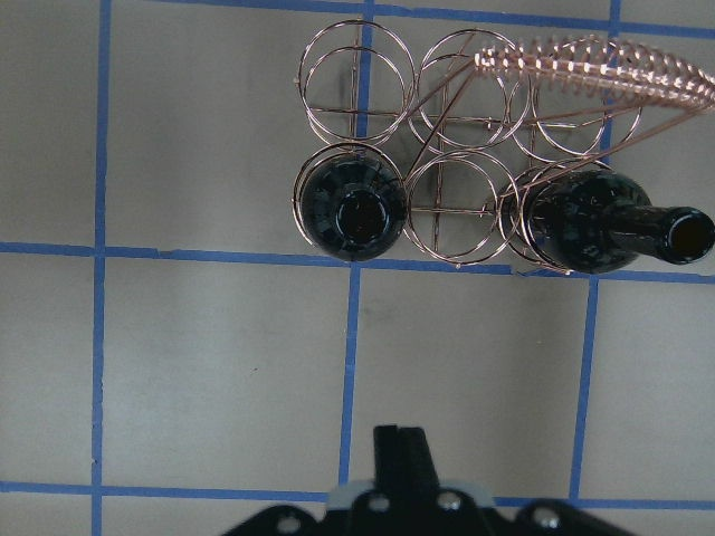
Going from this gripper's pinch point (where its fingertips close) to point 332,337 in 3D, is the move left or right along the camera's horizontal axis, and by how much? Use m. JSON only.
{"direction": "left", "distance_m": 0.042}

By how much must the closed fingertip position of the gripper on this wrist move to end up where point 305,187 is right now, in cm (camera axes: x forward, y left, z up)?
(18.2, 5.0, 11.1)

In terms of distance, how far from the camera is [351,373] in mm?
510

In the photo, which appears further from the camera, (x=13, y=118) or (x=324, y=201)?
(x=13, y=118)

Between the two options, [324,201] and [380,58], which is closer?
[324,201]

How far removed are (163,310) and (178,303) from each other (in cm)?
1.6

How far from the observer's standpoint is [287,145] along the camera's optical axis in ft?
1.60

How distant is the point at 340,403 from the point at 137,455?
0.676 ft

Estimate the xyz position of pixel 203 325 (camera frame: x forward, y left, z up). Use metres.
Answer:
(0.501, 0.155, -0.059)

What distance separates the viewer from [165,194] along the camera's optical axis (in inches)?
19.25

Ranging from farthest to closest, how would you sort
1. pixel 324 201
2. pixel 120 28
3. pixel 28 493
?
pixel 28 493
pixel 120 28
pixel 324 201

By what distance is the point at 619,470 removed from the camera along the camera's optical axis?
1.740 ft

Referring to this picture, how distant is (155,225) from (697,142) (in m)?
0.53

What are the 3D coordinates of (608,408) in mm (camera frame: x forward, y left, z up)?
(524, -248, -146)

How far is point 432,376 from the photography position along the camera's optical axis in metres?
0.51

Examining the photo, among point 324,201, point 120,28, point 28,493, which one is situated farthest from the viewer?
point 28,493

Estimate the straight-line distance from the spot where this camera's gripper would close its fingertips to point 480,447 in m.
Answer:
0.40

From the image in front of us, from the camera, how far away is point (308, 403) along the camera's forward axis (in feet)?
1.68

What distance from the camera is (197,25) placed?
0.48 meters

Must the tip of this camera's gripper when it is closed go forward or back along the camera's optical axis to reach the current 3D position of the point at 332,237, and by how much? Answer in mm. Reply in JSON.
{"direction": "forward", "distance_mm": 173}

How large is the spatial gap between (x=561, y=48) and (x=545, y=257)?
236 mm

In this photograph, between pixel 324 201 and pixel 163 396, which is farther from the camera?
pixel 163 396

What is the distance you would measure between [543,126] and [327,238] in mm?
278

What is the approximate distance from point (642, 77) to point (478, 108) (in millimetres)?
326

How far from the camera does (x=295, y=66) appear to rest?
0.48 meters

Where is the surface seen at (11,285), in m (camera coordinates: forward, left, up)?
(0.490, 0.336, -0.020)

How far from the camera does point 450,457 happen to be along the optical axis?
1.711 ft
